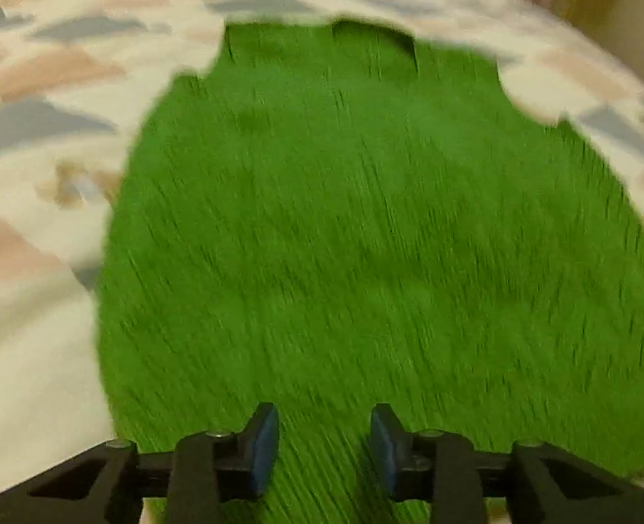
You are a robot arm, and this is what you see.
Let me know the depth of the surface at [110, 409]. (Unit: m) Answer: 0.169 m
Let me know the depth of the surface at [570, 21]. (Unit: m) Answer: 1.844 m
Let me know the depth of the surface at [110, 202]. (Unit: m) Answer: 0.250 m
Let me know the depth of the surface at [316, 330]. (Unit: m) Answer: 0.201 m
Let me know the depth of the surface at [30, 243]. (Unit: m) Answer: 0.214 m
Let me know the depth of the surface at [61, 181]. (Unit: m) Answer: 0.251 m
